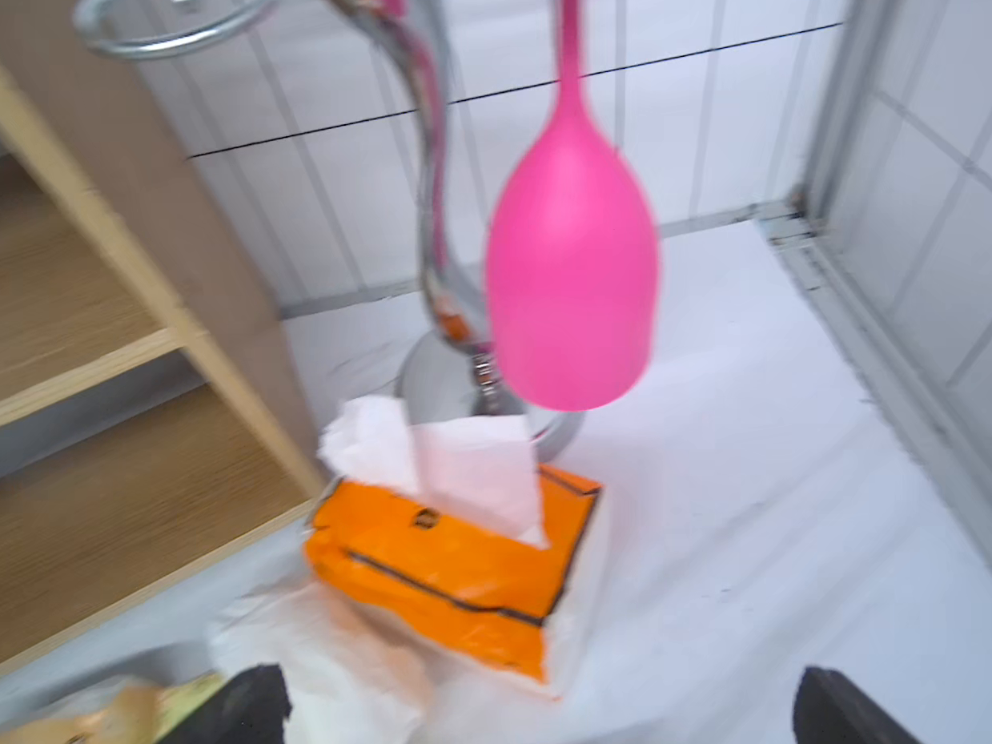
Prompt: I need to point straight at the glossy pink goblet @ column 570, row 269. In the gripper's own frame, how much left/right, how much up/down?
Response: It's 8 millimetres right and 36 millimetres up in the gripper's frame.

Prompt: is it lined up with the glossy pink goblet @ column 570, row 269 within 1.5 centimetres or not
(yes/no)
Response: No

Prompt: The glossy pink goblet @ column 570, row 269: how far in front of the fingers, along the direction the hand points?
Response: 138 millimetres along the approach axis.

